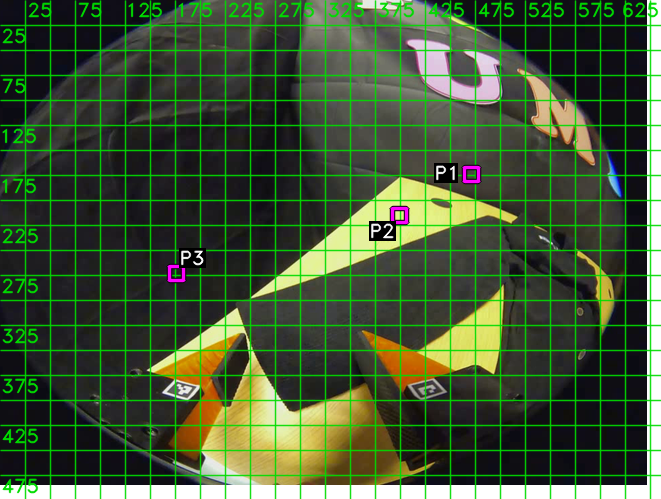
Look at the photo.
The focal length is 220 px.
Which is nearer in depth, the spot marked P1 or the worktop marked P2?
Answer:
The worktop marked P2
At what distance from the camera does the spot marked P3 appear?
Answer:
36 centimetres
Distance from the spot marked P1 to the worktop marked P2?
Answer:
38 centimetres
